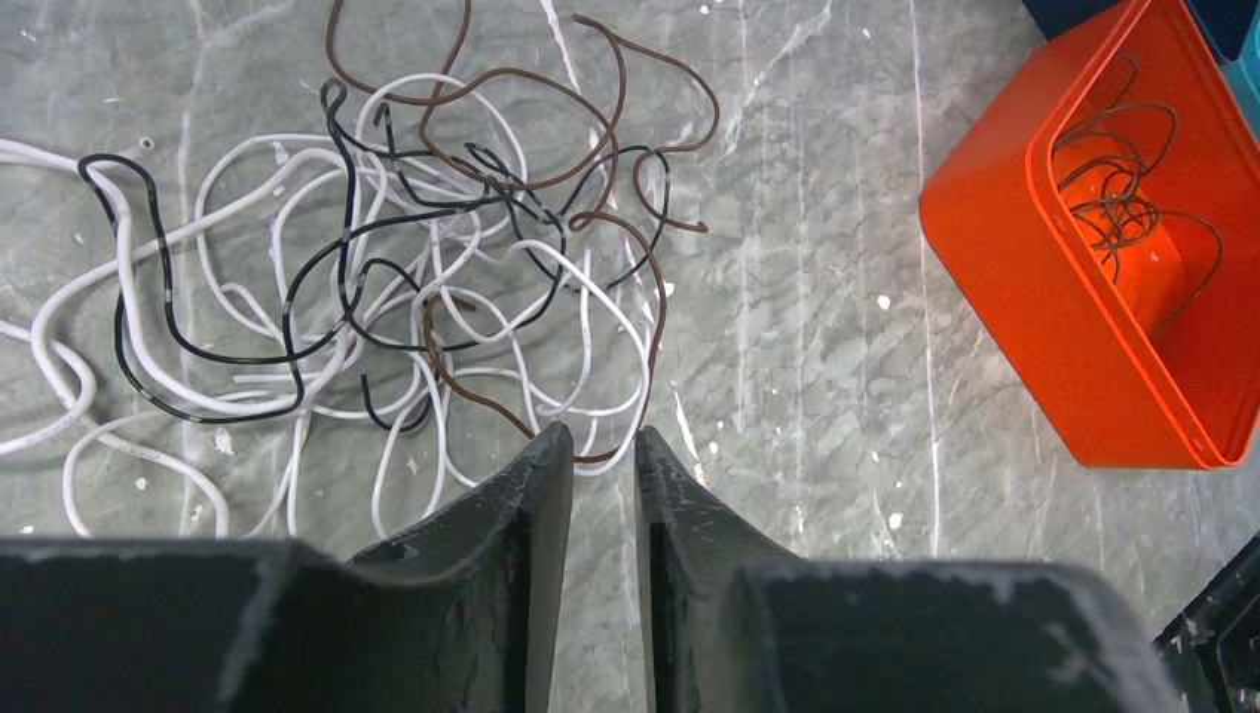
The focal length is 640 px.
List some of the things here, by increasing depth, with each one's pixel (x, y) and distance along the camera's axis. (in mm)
- orange plastic bin: [1158, 367]; 270 mm
- brown cable: [1122, 219]; 378 mm

